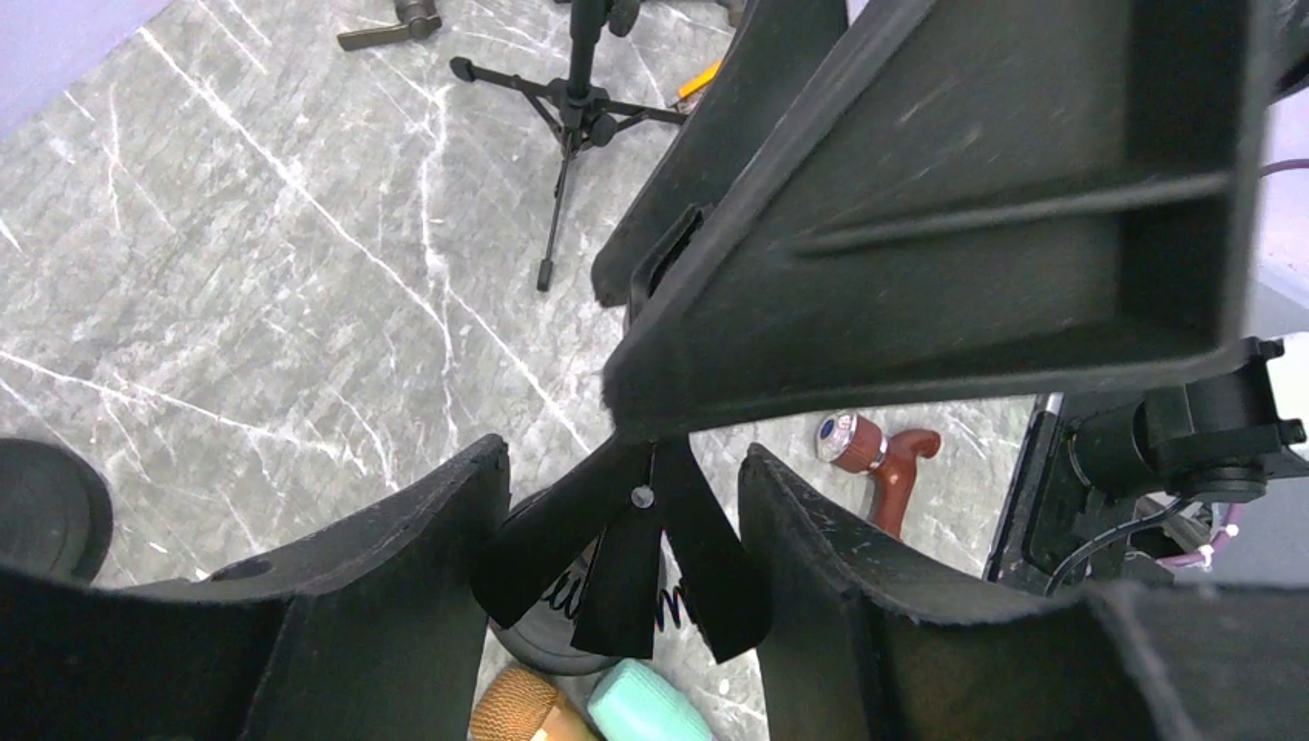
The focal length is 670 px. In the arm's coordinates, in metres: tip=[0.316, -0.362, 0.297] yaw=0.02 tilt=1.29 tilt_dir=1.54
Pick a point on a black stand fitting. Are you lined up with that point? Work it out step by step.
Black stand fitting: pixel (618, 571)
Where the gripper would land if lowered vertically: (625, 452)
Error right in the image ≈ -0.002 m
Error up in the image ≈ -0.027 m
Image right, in the arm's axes = (cos(yaw), sin(yaw)) = (cos(0.02), sin(0.02)) = (1.000, 0.020)
Image up, in the arm's axes = (-sin(yaw), cos(yaw)) = (-0.020, 1.000)
Move = error right × image right + error up × image up = -0.002 × (1.000, 0.020) + (-0.027) × (-0.020, 1.000) = (-0.001, -0.027) m
Target = tip + move = (0.316, -0.362) + (-0.001, -0.027) = (0.315, -0.389) m
Distance to move = √((-0.001)² + (-0.027)²) = 0.027 m
Lined up (within 0.02 m)? 0.027 ≥ 0.02, so no
